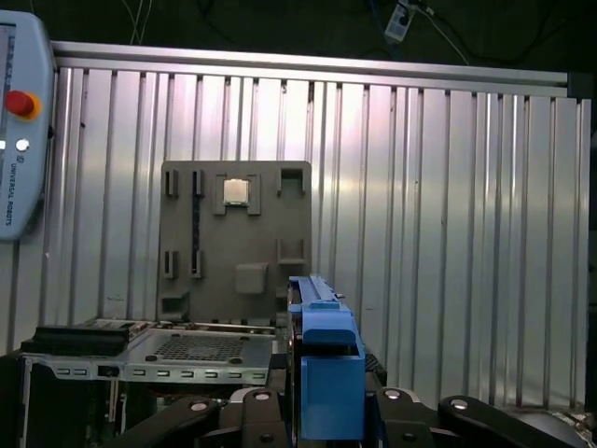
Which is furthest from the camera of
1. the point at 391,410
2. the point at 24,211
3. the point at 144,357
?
the point at 24,211

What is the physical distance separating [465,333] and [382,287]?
0.14 m

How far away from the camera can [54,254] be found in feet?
1.67

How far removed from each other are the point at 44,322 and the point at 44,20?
54.23 inches

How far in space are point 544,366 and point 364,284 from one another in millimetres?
292

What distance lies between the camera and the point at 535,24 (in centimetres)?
140.1

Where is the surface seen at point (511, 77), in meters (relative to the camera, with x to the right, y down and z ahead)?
(0.318, -0.222, 0.540)

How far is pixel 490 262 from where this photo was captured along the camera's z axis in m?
0.54

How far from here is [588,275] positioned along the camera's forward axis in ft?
1.77

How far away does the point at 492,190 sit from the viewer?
53.8cm

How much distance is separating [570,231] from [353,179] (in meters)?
0.33

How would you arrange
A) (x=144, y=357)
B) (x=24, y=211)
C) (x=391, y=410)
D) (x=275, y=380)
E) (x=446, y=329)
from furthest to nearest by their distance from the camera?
(x=446, y=329) > (x=24, y=211) > (x=144, y=357) > (x=275, y=380) > (x=391, y=410)

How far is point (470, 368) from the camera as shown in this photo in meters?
0.53

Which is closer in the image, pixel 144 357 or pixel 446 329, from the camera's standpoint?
pixel 144 357

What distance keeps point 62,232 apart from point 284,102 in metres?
0.36

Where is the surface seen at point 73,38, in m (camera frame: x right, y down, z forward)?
(-0.830, -0.705, 1.361)

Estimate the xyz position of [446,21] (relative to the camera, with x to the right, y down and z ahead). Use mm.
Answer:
(571, -784, 1393)

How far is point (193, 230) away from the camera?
0.51 m

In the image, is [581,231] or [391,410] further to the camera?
[581,231]

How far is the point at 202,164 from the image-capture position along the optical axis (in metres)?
0.51

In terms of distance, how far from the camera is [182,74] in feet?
1.72

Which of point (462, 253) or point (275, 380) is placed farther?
point (462, 253)

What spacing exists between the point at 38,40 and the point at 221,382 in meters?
0.49
